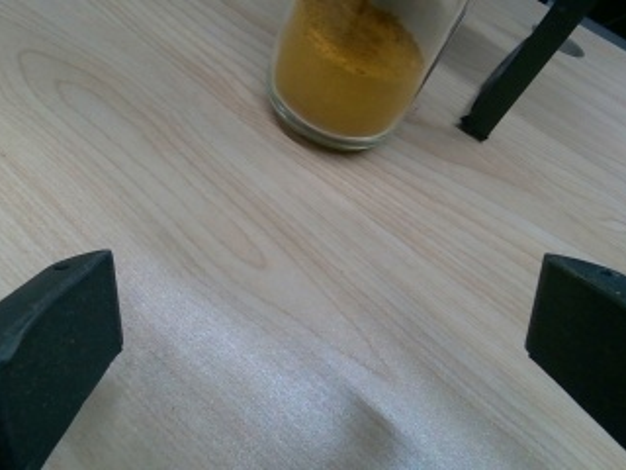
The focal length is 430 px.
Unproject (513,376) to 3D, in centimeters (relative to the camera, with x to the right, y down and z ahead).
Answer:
(9.1, 6.5, 20.0)

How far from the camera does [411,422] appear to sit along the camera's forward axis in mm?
170

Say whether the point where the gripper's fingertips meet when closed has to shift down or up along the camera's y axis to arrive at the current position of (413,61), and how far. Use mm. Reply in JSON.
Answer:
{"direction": "up", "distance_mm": 94}

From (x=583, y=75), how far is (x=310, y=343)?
1.543 ft

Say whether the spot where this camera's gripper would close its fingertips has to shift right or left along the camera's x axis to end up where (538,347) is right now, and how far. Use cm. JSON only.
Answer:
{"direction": "right", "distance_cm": 4.8}

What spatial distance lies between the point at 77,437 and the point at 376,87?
7.86 inches

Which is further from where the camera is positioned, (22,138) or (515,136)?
(515,136)

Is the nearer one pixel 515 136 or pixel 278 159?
pixel 278 159

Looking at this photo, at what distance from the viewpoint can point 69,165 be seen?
0.186m

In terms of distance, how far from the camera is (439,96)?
337mm

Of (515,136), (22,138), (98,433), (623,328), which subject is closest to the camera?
(623,328)

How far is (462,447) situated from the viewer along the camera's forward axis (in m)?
0.171

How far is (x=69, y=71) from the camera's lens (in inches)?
8.76

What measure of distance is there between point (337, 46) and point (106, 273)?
171mm

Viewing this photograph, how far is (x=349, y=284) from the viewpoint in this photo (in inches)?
7.88

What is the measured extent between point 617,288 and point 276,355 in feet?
0.386

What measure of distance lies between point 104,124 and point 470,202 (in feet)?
0.703

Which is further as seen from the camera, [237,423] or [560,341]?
[237,423]

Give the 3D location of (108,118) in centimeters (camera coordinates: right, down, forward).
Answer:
(-10.5, -6.0, 21.2)

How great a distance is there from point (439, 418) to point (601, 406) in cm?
10.4

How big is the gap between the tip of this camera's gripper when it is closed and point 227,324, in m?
0.072

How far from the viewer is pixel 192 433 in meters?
0.140

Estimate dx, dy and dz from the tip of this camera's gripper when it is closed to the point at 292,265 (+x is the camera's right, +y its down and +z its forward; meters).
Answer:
(-0.011, 0.007, 0.083)

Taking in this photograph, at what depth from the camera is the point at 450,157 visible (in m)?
0.292

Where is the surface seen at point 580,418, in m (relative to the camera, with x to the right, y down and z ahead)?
(0.120, 0.083, 0.199)

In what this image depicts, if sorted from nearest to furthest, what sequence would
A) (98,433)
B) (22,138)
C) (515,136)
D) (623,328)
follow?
(623,328) < (98,433) < (22,138) < (515,136)

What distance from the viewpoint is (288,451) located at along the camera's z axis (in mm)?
147
